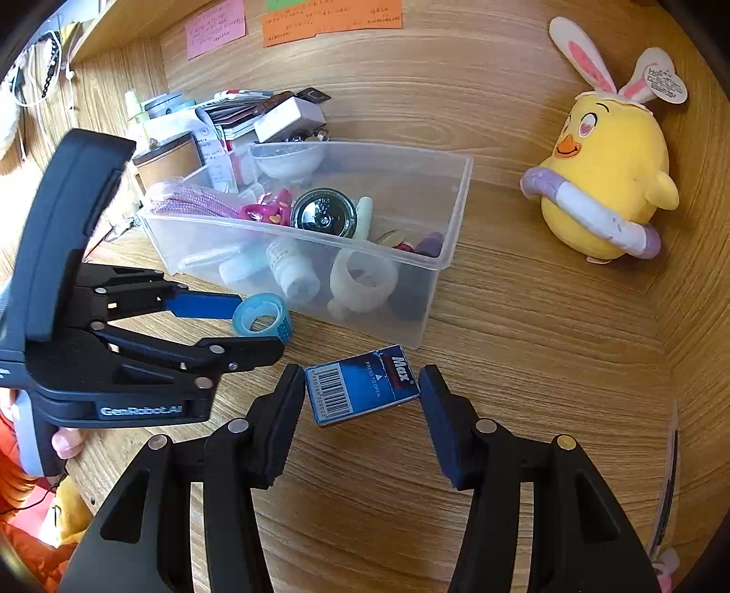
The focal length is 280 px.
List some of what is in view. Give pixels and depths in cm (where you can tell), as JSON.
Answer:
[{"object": "small blue Max box", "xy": [361, 384], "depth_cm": 11.7}, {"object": "bin", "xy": [456, 219], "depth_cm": 13.4}, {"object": "yellow chick plush", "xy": [607, 183]}, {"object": "tape", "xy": [263, 317], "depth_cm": 19.6}]

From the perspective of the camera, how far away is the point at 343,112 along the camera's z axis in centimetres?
32.9

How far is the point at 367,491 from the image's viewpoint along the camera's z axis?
11.5 cm

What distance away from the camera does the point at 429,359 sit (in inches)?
6.49

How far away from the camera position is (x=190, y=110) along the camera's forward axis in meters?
0.239

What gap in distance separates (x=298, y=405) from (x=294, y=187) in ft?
0.958

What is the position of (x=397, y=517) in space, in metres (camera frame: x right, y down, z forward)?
(0.018, 0.102, 0.105)

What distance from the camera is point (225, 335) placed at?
0.188 m

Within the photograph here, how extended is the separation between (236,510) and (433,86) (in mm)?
401

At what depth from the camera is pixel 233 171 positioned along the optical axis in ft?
0.909

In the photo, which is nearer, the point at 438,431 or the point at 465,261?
the point at 438,431

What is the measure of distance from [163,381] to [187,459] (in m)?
0.037

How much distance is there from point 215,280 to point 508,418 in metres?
0.239

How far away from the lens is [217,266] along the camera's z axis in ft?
0.645

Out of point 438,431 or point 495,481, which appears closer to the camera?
point 495,481

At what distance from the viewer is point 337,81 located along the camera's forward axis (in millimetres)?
296

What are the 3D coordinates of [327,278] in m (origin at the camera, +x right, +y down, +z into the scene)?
(-0.017, -0.013, 0.152)

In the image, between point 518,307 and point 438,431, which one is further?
point 518,307
